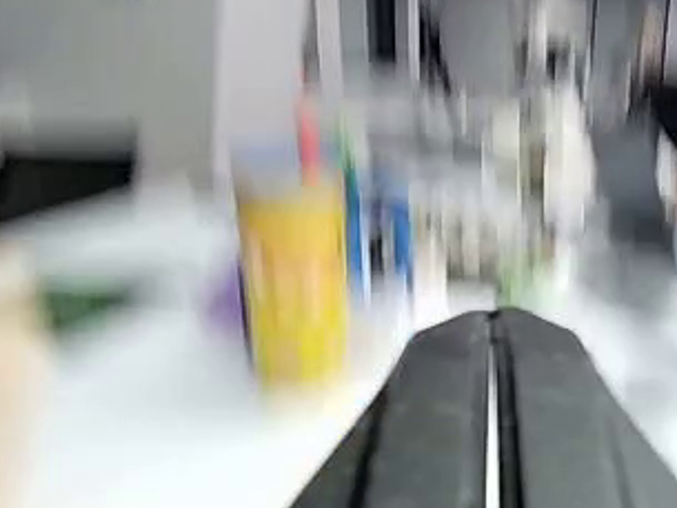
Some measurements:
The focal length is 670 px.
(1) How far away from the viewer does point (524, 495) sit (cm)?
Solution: 5.8 cm
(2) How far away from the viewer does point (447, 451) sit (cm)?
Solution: 6.3 cm
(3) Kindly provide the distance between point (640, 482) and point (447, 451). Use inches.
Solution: 0.7 in
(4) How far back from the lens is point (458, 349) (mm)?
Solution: 78 mm
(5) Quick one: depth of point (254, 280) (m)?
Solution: 0.528 m
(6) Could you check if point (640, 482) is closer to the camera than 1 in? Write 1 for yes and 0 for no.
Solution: 0
